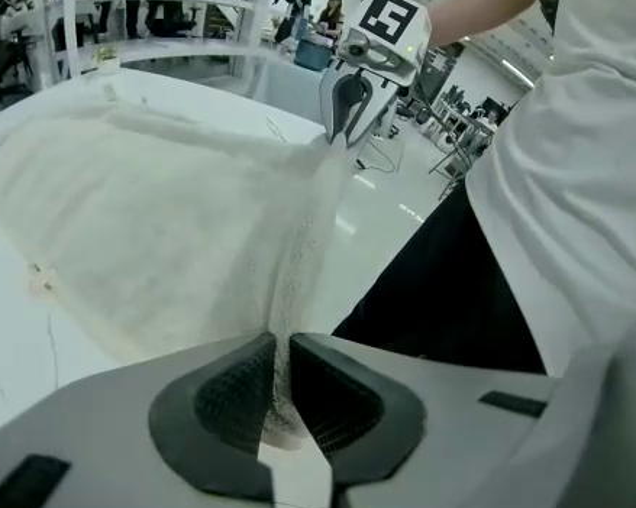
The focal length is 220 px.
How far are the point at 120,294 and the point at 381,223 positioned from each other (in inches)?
66.70

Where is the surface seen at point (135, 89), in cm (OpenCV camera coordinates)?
(-37.5, -34.6, 28.3)

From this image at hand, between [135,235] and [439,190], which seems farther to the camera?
[439,190]

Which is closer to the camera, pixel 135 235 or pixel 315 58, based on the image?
pixel 135 235

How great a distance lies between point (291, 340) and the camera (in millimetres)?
107

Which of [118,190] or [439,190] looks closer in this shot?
[118,190]

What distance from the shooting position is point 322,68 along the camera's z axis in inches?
52.19

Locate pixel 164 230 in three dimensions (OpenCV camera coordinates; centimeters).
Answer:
(-13.0, -1.7, 15.8)

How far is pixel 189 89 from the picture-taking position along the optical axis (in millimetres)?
342

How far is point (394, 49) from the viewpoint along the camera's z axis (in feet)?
0.615

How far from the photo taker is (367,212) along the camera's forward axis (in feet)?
5.520

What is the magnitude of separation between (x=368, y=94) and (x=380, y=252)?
4.297 ft

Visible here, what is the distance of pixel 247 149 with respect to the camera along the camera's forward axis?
0.837 feet

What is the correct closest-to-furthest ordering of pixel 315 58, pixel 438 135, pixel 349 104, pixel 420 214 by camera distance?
1. pixel 349 104
2. pixel 315 58
3. pixel 420 214
4. pixel 438 135

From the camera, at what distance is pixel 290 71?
123.5cm

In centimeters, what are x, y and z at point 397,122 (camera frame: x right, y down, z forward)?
(155.1, -237.1, 358.7)

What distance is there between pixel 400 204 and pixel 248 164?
6.296ft

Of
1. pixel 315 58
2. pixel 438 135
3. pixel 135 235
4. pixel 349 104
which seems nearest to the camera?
pixel 135 235

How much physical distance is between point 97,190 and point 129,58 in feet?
4.485

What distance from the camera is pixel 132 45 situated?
722 mm

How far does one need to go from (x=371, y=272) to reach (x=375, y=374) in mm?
1318

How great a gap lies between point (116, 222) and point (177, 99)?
1.083ft

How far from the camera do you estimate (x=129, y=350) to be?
0.381 ft
